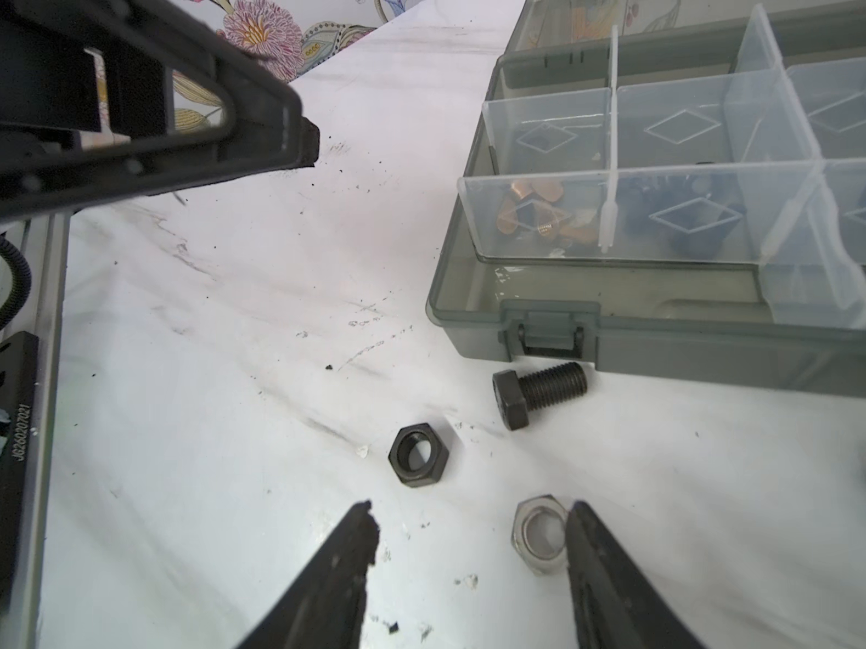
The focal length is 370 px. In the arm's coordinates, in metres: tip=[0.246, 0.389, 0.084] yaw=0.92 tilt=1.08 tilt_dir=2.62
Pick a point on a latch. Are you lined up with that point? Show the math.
Latch: pixel (551, 331)
Going straight down, the gripper lands at: (502, 543)
Offset right in the image ≈ 0.030 m
Offset up in the image ≈ 0.066 m
Image right, in the arm's axes = (cos(yaw), sin(yaw)) = (cos(0.92), sin(0.92)) = (0.606, 0.796)
Image up, in the arm's axes = (-sin(yaw), cos(yaw)) = (-0.796, 0.606)
Move = offset right × image right + offset up × image up = 0.030 × (0.606, 0.796) + 0.066 × (-0.796, 0.606) = (-0.034, 0.064) m
Goal = tip + move = (0.246, 0.389) + (-0.034, 0.064) = (0.212, 0.453) m
Distance to move = √((-0.034)² + 0.064²) = 0.072 m
Lined up (within 0.02 m)? 0.072 ≥ 0.02, so no
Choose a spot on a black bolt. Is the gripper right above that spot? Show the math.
Black bolt: pixel (540, 393)
Going straight down, the gripper lands at: (502, 543)
Offset right in the image ≈ 0.023 m
Offset up in the image ≈ 0.053 m
Image right, in the arm's axes = (cos(yaw), sin(yaw)) = (cos(0.92), sin(0.92)) = (0.606, 0.796)
Image up, in the arm's axes = (-sin(yaw), cos(yaw)) = (-0.796, 0.606)
Move = offset right × image right + offset up × image up = 0.023 × (0.606, 0.796) + 0.053 × (-0.796, 0.606) = (-0.028, 0.050) m
Goal = tip + move = (0.246, 0.389) + (-0.028, 0.050) = (0.218, 0.439) m
Distance to move = √((-0.028)² + 0.050²) = 0.057 m
Lined up (within 0.02 m)? 0.057 ≥ 0.02, so no
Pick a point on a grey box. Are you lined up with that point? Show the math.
Grey box: pixel (752, 350)
Going straight down, the gripper lands at: (502, 543)
Offset right in the image ≈ 0.098 m
Offset up in the image ≈ 0.051 m
Image right, in the arm's axes = (cos(yaw), sin(yaw)) = (cos(0.92), sin(0.92)) = (0.606, 0.796)
Image up, in the arm's axes = (-sin(yaw), cos(yaw)) = (-0.796, 0.606)
Move = offset right × image right + offset up × image up = 0.098 × (0.606, 0.796) + 0.051 × (-0.796, 0.606) = (0.019, 0.109) m
Goal = tip + move = (0.246, 0.389) + (0.019, 0.109) = (0.265, 0.498) m
Distance to move = √(0.019² + 0.109²) = 0.111 m
Lined up (within 0.02 m)? 0.111 ≥ 0.02, so no
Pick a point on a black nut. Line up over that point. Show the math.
Black nut: pixel (420, 454)
Going straight down, the gripper lands at: (502, 543)
Offset right in the image ≈ -0.039 m
Offset up in the image ≈ 0.036 m
Image right, in the arm's axes = (cos(yaw), sin(yaw)) = (cos(0.92), sin(0.92)) = (0.606, 0.796)
Image up, in the arm's axes = (-sin(yaw), cos(yaw)) = (-0.796, 0.606)
Move = offset right × image right + offset up × image up = -0.039 × (0.606, 0.796) + 0.036 × (-0.796, 0.606) = (-0.052, -0.009) m
Goal = tip + move = (0.246, 0.389) + (-0.052, -0.009) = (0.194, 0.380) m
Distance to move = √((-0.052)² + (-0.009)²) = 0.053 m
Lined up before the move (within 0.02 m)? 0.053 ≥ 0.02, so no
